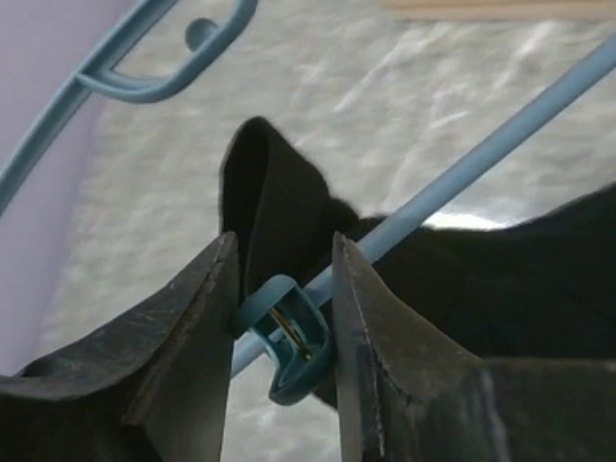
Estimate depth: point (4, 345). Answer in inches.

Approximately 25.8in.

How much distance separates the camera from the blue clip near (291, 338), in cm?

Approximately 14.3cm.

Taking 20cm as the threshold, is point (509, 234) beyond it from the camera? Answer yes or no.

Yes.

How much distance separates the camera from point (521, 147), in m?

Approximately 0.400m.

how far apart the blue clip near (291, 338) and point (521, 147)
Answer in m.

Approximately 0.303m.

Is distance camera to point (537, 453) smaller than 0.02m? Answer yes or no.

No.

